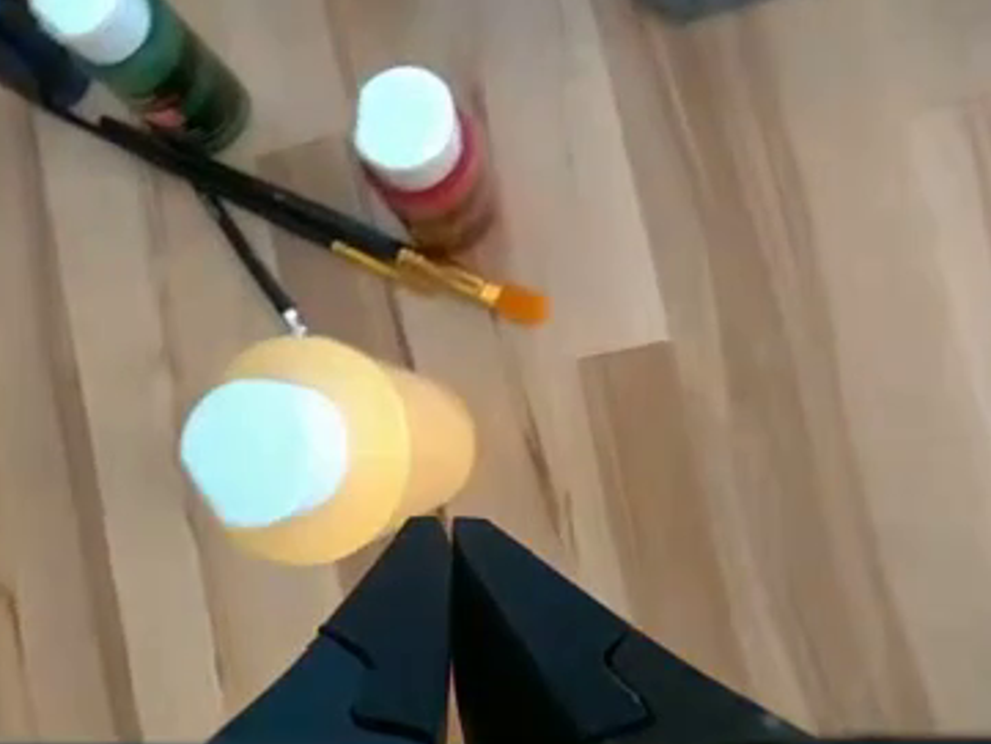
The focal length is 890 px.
Seen from my wrist camera, is the red-labelled bottle seen at (x=426, y=155) above or below my line, and how far?
=> 1.3 inches up relative to the gripper axis.
How far left or right of the fingertips is the orange-tipped brush seen at (x=385, y=253)?
=> It comes to 0.3 inches to the left.
The orange bottle seen at (x=336, y=459) is to the right of the end effector, true? Write 1 for yes and 0 for no.
=> 0
How far does the TCP still need to travel forward to reach the level of the orange-tipped brush seen at (x=385, y=253)?
=> 8.9 inches forward.
